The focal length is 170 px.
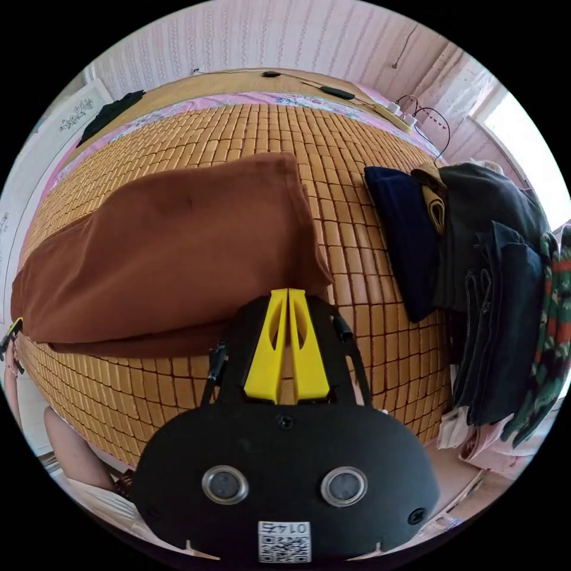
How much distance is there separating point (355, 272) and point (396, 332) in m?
0.10

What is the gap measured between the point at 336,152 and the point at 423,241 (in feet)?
0.72

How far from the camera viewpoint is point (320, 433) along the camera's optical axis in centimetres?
4.0

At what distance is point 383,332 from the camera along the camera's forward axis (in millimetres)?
180

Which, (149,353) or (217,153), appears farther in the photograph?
(217,153)

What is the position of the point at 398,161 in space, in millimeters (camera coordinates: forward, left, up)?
(266, -262, 306)

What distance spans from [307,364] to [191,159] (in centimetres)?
32.9

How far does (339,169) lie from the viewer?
22.6 centimetres

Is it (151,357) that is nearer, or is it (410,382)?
(151,357)

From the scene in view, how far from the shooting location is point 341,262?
7.47 inches

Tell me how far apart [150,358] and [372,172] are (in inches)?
14.77

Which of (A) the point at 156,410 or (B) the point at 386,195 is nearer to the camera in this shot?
(A) the point at 156,410

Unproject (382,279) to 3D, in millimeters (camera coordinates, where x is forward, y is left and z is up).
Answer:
(193, -122, 16)

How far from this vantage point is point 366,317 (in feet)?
0.59

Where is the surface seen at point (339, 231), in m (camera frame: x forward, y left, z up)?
(0.202, -0.068, 0.079)

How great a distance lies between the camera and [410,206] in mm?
170

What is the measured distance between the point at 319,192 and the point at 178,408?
324 mm

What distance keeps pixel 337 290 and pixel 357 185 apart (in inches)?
7.23

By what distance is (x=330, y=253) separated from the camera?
0.19 meters

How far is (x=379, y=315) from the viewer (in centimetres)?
18.3

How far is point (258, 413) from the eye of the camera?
0.05 meters
